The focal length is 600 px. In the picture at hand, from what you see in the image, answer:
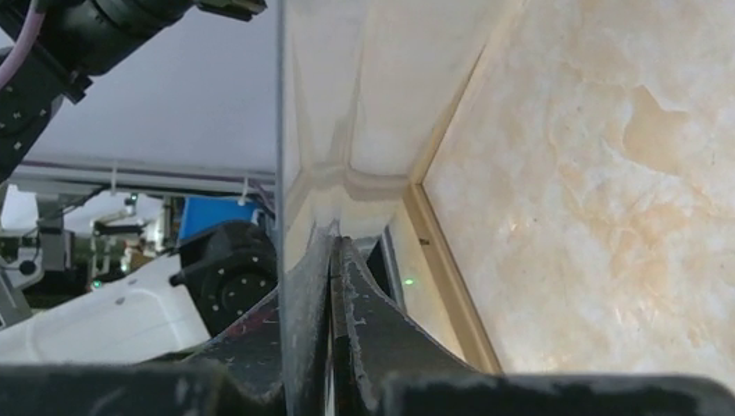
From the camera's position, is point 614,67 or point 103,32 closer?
point 614,67

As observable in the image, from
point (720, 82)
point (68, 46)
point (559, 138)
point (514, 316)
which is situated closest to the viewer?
point (720, 82)

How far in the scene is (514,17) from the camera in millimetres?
335

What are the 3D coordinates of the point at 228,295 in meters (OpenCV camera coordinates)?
(-0.100, 0.062, 0.432)

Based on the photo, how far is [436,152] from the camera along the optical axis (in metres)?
0.416

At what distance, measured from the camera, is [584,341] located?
277 mm

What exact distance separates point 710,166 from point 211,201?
722mm

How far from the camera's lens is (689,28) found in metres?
0.228

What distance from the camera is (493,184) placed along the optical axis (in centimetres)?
34.9

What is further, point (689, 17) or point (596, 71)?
point (596, 71)

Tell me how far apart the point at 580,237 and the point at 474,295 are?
0.097 meters

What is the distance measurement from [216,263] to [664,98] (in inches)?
12.12

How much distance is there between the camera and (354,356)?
0.079 m

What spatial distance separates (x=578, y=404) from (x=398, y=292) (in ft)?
1.342

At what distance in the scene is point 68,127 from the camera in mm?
706

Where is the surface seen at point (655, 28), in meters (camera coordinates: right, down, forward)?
(0.117, -0.073, 0.243)

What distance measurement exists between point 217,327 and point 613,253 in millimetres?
280

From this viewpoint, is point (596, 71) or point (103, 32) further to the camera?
point (103, 32)

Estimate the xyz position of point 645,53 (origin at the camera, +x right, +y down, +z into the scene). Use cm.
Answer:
(11.5, -6.4, 24.7)

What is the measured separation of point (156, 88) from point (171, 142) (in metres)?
0.097

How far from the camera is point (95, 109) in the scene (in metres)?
0.689

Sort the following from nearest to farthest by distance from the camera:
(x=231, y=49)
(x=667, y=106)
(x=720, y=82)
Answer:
(x=720, y=82)
(x=667, y=106)
(x=231, y=49)

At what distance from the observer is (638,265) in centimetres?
25.0
